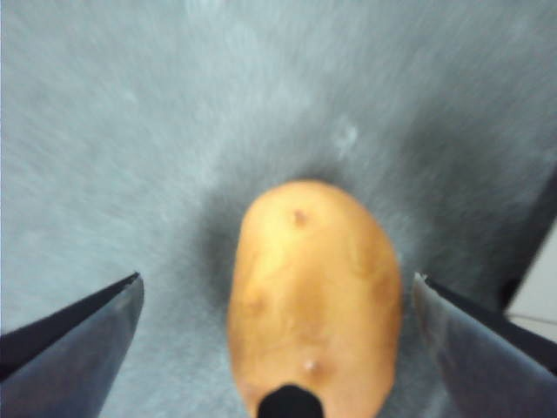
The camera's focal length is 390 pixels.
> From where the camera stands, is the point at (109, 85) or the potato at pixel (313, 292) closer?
The potato at pixel (313, 292).
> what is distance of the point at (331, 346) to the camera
4.7 inches.
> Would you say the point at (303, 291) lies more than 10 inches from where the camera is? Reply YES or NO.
NO.
